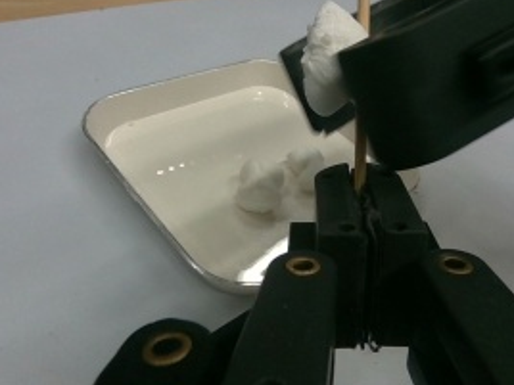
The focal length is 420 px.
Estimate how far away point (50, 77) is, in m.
0.266
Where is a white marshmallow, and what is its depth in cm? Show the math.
Pixel: (259, 190)
Edge pixels: (257, 212), (262, 162)
Size in the image = √((262 − 257)² + (212 − 162)²) = 50 px
Physical size ≈ 2.6 cm
Depth = focal length × physical size / size in the image = 420 × 2.6 / 50 = 21.8 cm
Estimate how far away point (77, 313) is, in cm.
16.5
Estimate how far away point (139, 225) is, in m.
0.201
